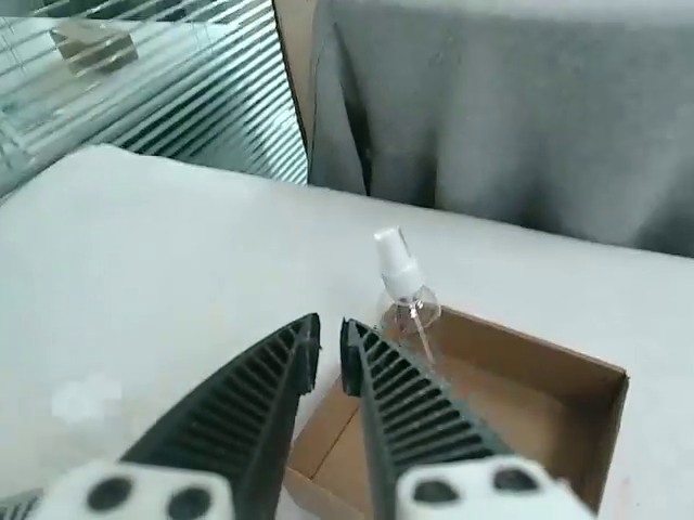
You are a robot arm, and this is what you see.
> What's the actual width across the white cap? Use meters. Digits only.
0.02
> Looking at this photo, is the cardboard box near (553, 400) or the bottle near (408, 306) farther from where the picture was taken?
cardboard box
